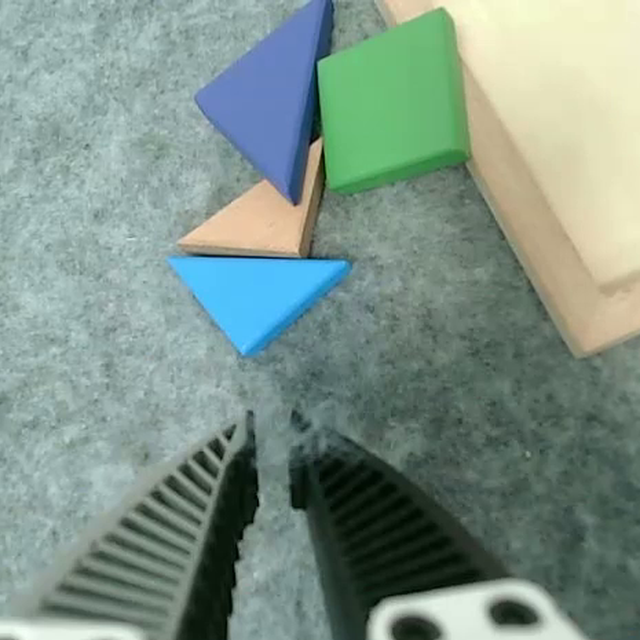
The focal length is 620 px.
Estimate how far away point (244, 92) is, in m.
0.170
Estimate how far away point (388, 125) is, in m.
0.151
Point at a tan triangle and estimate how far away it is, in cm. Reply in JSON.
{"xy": [271, 222], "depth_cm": 16.0}
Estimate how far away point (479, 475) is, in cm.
14.3
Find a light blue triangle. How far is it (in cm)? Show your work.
Position in the image: (258, 292)
Edge pixels: (257, 353), (259, 256)
Size in the image = sqrt((259 - 257)^2 + (353 - 256)^2) = 97 px
Physical size: about 2.5 cm
Distance = focal length * physical size / size in the image = 620 * 2.5 / 97 = 16.0 cm
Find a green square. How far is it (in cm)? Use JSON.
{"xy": [391, 101], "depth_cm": 15.1}
